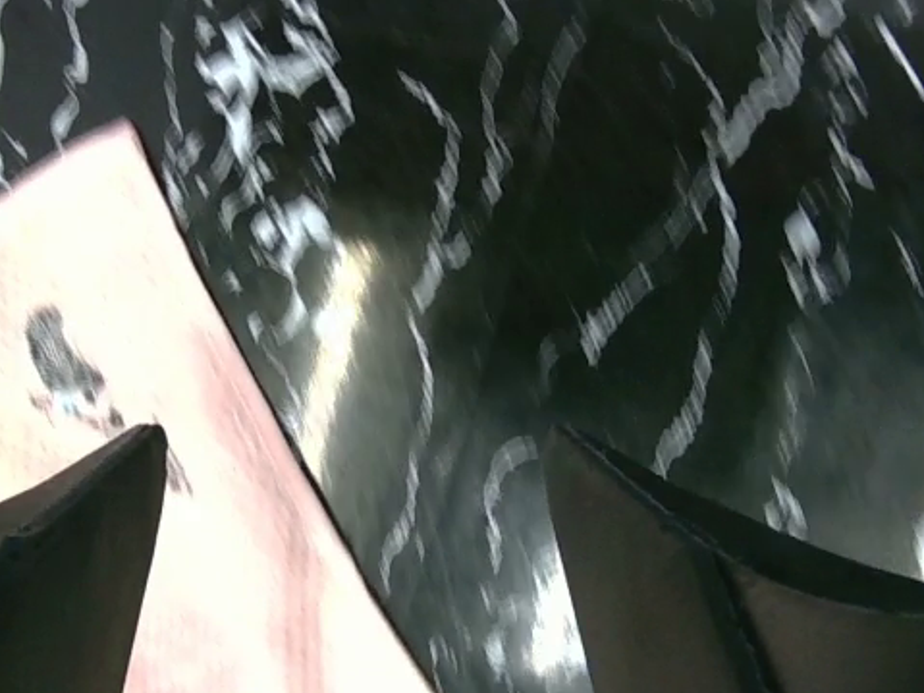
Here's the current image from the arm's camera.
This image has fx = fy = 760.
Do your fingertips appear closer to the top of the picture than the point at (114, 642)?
yes

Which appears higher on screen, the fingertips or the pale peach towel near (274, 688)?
the fingertips

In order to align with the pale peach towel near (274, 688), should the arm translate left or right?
left

